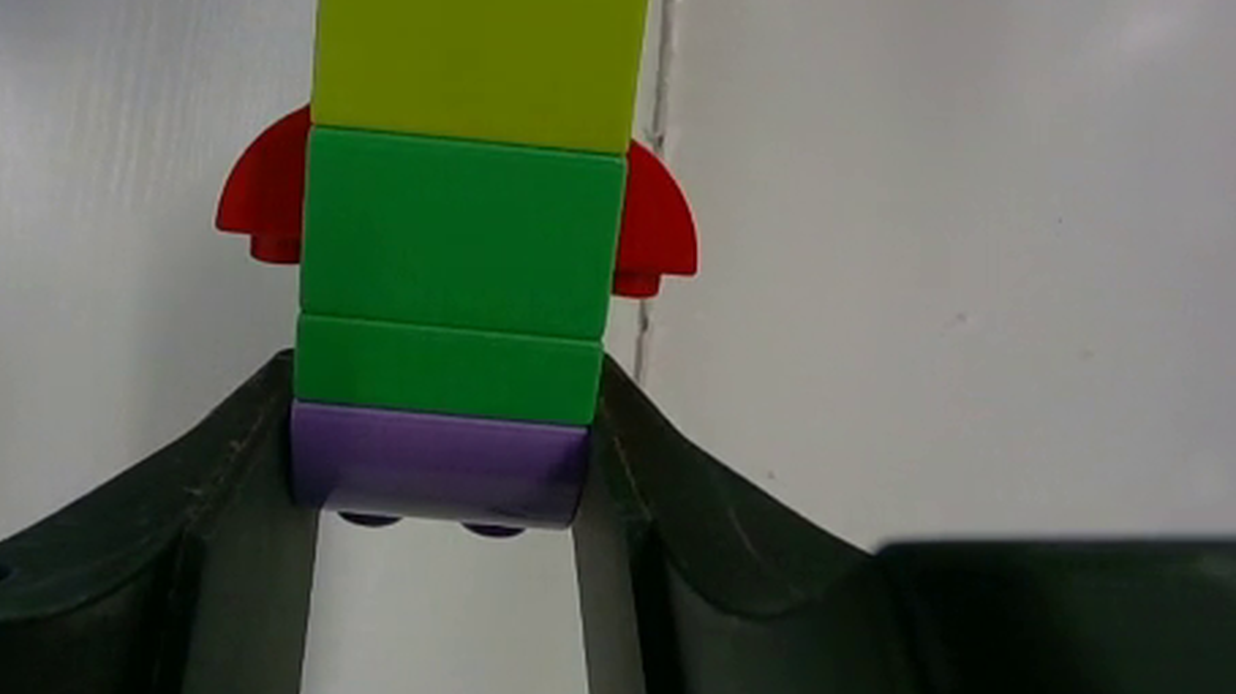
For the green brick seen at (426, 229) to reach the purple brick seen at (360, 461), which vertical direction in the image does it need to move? down
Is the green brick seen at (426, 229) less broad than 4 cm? yes
